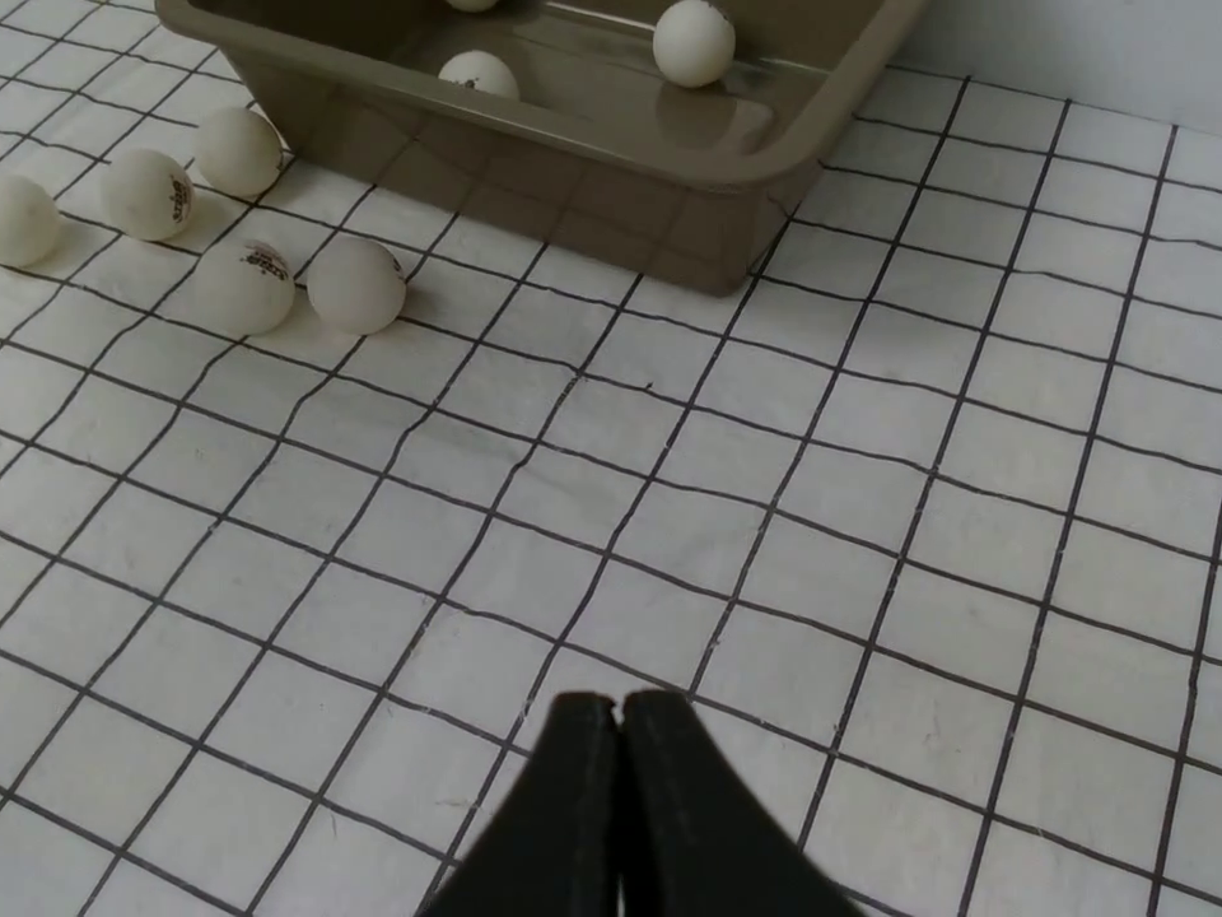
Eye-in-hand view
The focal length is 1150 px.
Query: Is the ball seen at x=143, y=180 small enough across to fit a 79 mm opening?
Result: yes
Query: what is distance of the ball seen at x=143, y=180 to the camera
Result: about 528 mm
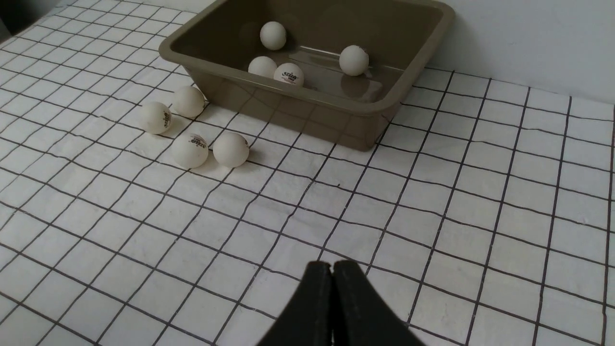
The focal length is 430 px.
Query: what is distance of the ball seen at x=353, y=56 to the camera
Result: about 591 mm
